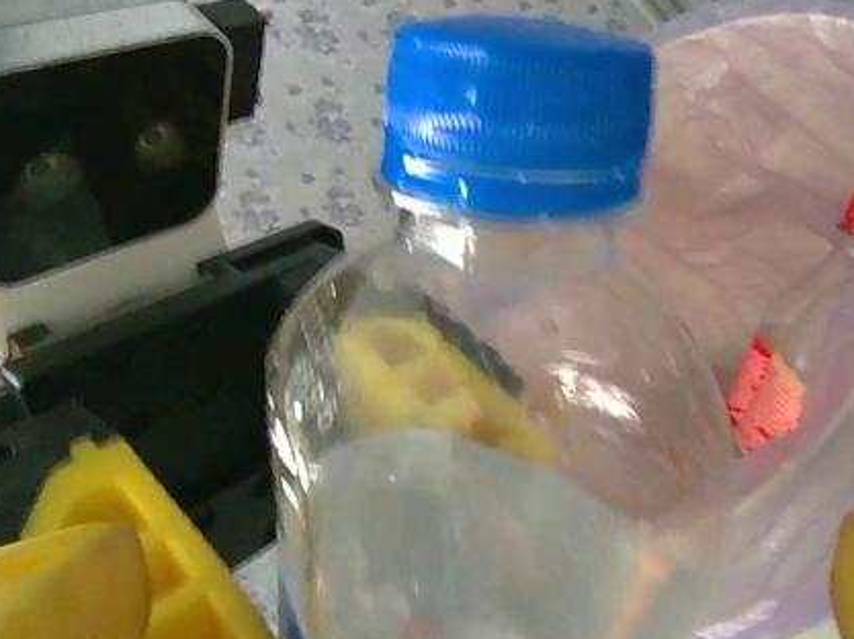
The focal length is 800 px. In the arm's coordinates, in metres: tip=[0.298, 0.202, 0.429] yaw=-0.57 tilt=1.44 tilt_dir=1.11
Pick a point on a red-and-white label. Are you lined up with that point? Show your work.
Red-and-white label: pixel (762, 406)
Where the gripper would land if lowered vertically: (523, 579)
Error right in the image ≈ -0.023 m (measured in the arm's xy plane; from this camera angle, the point appears right of the landing spot)
Error up in the image ≈ 0.195 m
Image right, in the arm's axes = (cos(yaw), sin(yaw)) = (cos(-0.57), sin(-0.57)) = (0.842, -0.540)
Image up, in the arm's axes = (-sin(yaw), cos(yaw)) = (0.540, 0.842)
Move = error right · image right + error up · image up = -0.023 · (0.842, -0.540) + 0.195 · (0.540, 0.842) = (0.086, 0.177) m
Goal = tip + move = (0.298, 0.202) + (0.086, 0.177) = (0.384, 0.379) m
Distance to move = √(0.086² + 0.177²) = 0.197 m
Lined up (within 0.02 m)? 0.197 ≥ 0.02, so no
